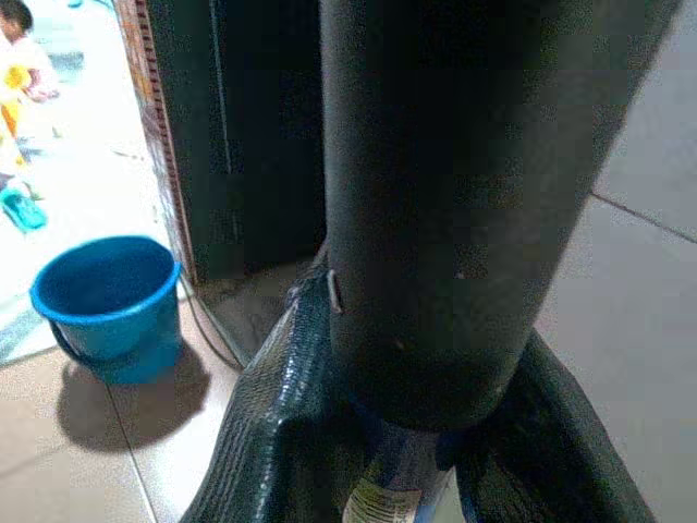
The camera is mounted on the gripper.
The spot at (158, 36) appears at a camera distance of 853 mm.
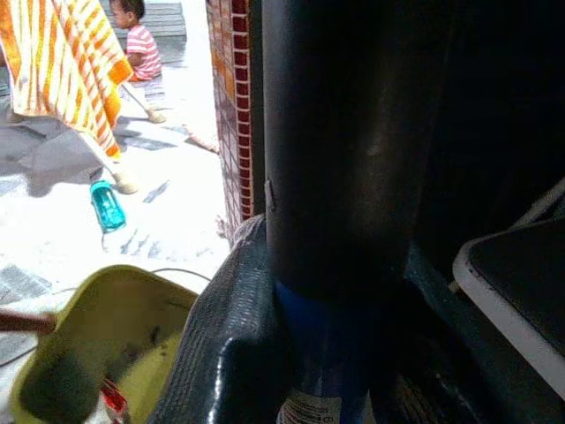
The spot at (86, 28) appears at a camera distance of 1106 mm.
